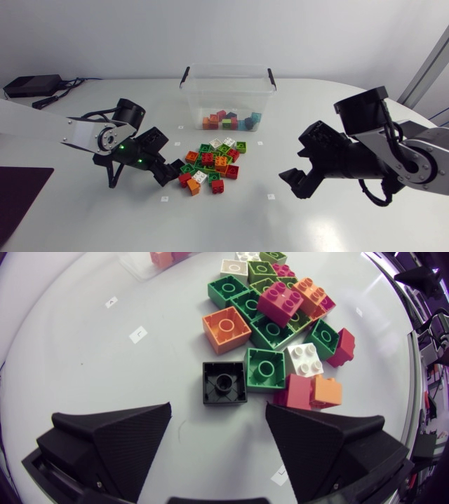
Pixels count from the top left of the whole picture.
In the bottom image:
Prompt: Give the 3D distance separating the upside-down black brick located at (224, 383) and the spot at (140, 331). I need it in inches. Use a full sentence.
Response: The spot at (140, 331) lies at a distance from the upside-down black brick located at (224, 383) of about 4.2 in.

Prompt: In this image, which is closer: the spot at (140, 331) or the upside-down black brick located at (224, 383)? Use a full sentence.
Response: Of the spot at (140, 331) and the upside-down black brick located at (224, 383), the one in front from the camera's view is the upside-down black brick located at (224, 383).

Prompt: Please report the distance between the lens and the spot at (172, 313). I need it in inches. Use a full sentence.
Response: The depth of the spot at (172, 313) is 6.4 in.

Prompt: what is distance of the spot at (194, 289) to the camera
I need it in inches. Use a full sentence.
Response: The spot at (194, 289) has a depth from the camera of 6.9 in.

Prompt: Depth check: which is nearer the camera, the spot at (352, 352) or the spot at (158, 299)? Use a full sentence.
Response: Of the spot at (158, 299) and the spot at (352, 352), the one nearer the lens is the spot at (352, 352).

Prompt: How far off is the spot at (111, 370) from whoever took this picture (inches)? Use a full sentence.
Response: The camera sees the spot at (111, 370) at a depth of 5.4 in.

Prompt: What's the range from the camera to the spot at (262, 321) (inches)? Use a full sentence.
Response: Relative to the camera, the spot at (262, 321) sits at a depth of 5.5 in.

